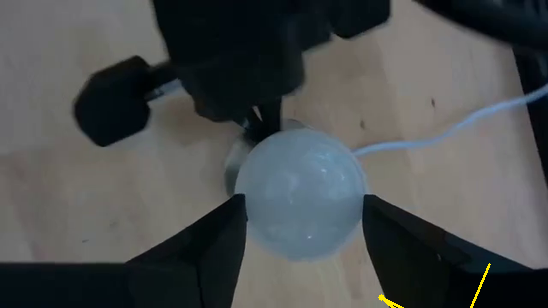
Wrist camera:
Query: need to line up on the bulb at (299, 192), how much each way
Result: Left by 1 mm and up by 4 mm.
